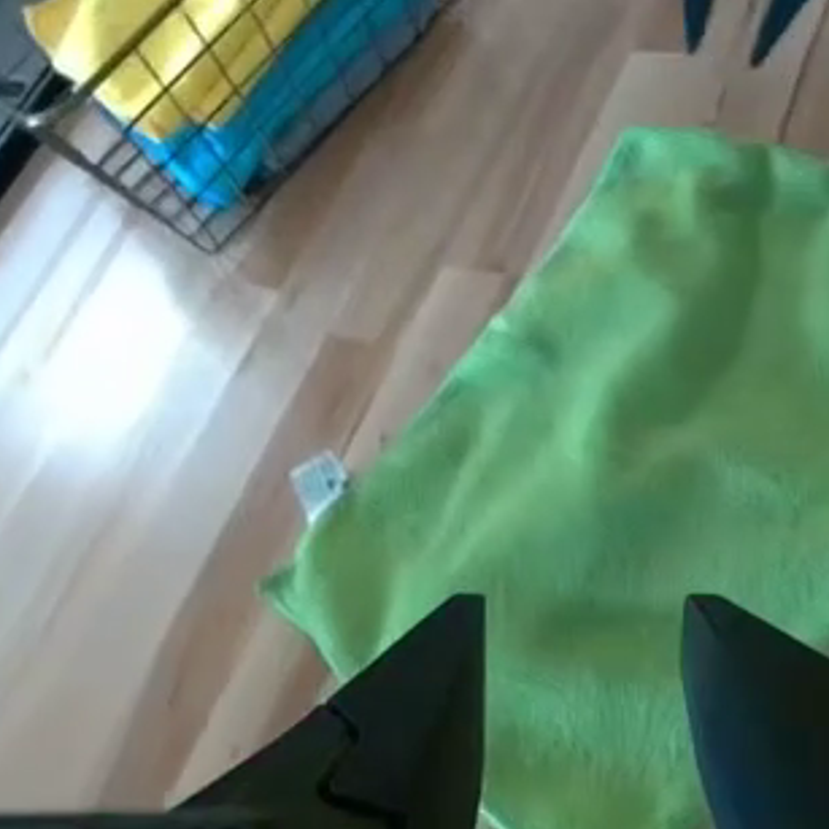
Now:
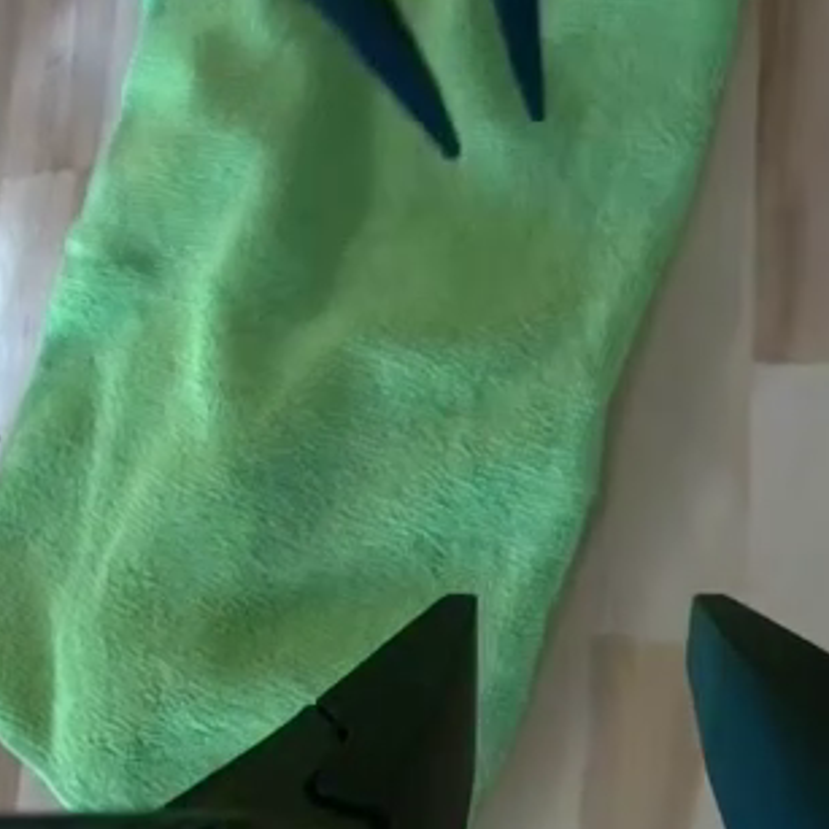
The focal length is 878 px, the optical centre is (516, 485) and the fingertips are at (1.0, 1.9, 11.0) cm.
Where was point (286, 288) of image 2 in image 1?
[661, 398]
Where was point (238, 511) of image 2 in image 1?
[588, 540]
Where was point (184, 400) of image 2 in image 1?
[559, 453]
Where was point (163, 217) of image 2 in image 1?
[574, 322]
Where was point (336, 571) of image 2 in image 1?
[649, 605]
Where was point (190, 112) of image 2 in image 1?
[619, 259]
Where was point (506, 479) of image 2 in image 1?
[805, 575]
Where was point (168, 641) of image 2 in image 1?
[501, 617]
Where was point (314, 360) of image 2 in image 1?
[674, 452]
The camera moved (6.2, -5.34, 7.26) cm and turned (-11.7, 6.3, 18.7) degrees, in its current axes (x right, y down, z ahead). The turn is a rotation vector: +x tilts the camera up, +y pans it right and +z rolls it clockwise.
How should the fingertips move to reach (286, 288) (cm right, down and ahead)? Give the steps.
Same point in image 1: (661, 398)
Lens distortion: small
Without the rotation = (661, 398) rotated by (11.7, -6.3, -18.7) degrees = (503, 187)
Parallax in x = 503 - 286 = 217 px
Pixels from centre = 503 - 516 = -13 px
Depth = (focal length * move right - pixels from centre * move ahead) / parallax = (878 * 6.2 - (-13) * 7.26) / 217 = (5443.6 - (-94.38)) / 217 = 5537.98 / 217 = 25.5 cm
Right of the camera = (x - centre x) * depth / focal length = (286 - 516) * 25.5 / 878 = -6.7 cm
Down from the camera = (y - centre y) * depth / focal length = (288 - 485) * 25.5 / 878 = -5.7 cm
From the fingertips = (right, down, depth) - fingertips = (-6.7, -5.7, 25.5) - (1.0, 1.9, 11.0) = (-7.7, -7.6, 14.5) cm
Between the fingers? no
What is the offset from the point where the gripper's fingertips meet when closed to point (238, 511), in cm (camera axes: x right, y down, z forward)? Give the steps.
Same point in image 1: (588, 540)
Lens distortion: small
Without the rotation = (588, 540) rotated by (11.7, -6.3, -18.7) degrees = (478, 352)
Parallax in x = 478 - 238 = 240 px
Pixels from centre = 478 - 516 = -38 px
Depth = (focal length * move right - pixels from centre * move ahead) / parallax = (878 * 6.2 - (-38) * 7.26) / 240 = (5443.6 - (-275.88)) / 240 = 5719.48 / 240 = 23.8 cm
Right of the camera = (x - centre x) * depth / focal length = (238 - 516) * 23.8 / 878 = -7.5 cm
Down from the camera = (y - centre y) * depth / focal length = (511 - 485) * 23.8 / 878 = 0.7 cm
From the fingertips = (right, down, depth) - fingertips = (-7.5, 0.7, 23.8) - (1.0, 1.9, 11.0) = (-8.5, -1.2, 12.8) cm
Between the fingers? no
